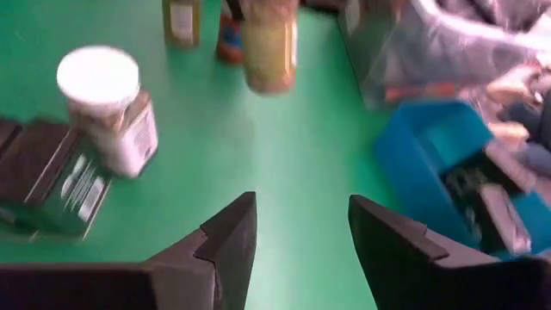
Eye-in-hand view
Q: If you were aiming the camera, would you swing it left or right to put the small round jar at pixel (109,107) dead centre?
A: left
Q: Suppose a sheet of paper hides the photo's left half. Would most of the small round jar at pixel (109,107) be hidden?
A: yes
